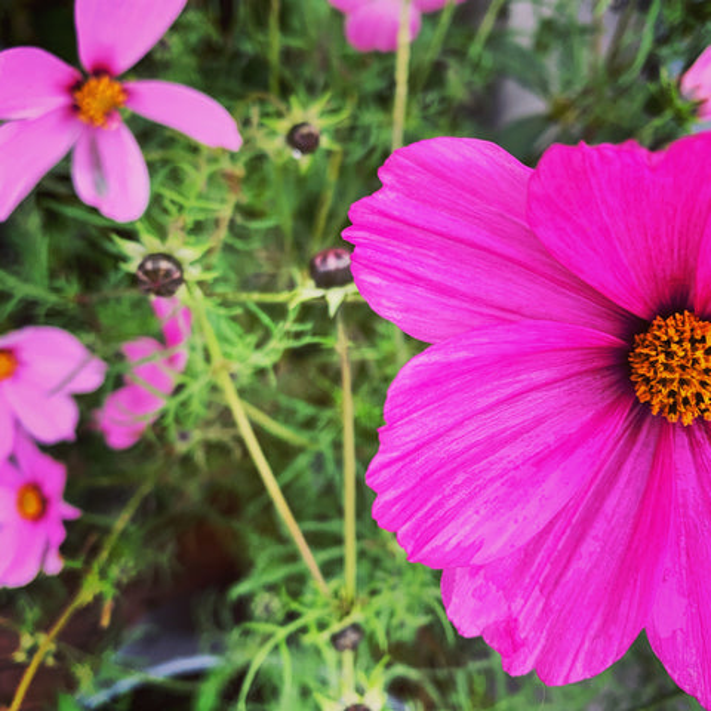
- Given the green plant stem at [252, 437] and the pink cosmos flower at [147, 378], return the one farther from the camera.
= pink cosmos flower
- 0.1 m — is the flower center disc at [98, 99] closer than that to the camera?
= Nope
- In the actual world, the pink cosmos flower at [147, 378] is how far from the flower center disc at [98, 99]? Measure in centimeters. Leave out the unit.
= 9.7
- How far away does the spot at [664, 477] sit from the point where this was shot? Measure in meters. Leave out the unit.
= 0.254
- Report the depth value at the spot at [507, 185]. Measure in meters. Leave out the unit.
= 0.228
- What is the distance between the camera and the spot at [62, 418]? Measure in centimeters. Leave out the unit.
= 30.5
